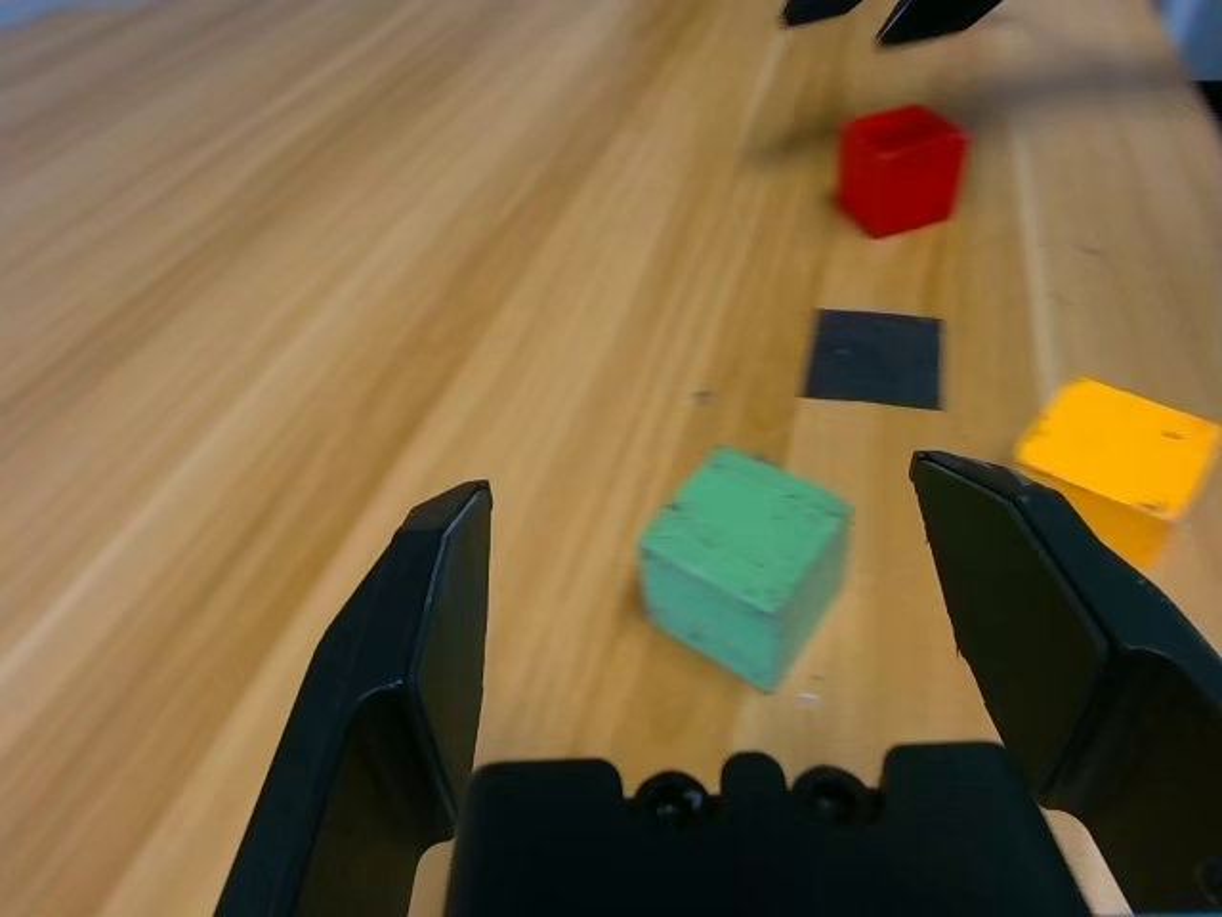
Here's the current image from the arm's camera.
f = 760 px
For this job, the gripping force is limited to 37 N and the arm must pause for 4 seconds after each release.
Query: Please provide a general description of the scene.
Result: A green block lies between the two dark jaws of a gripper, with a yellow-orange block partly hidden behind the right jaw. Farther away are a flat black square and a red block-shaped object. Everything rests on a surface with visible wood grain.
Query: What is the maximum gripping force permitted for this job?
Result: 37 N
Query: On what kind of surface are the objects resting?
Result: The objects are resting on a light brown wooden surface.
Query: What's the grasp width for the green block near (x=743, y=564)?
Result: Best guess: 2 inches.
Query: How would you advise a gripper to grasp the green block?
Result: Align the jaws with opposite side faces.
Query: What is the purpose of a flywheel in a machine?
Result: A flywheel stores rotational energy and helps to keep the speed of a machine steady.
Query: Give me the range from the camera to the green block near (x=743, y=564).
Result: I'd say 7 inches.
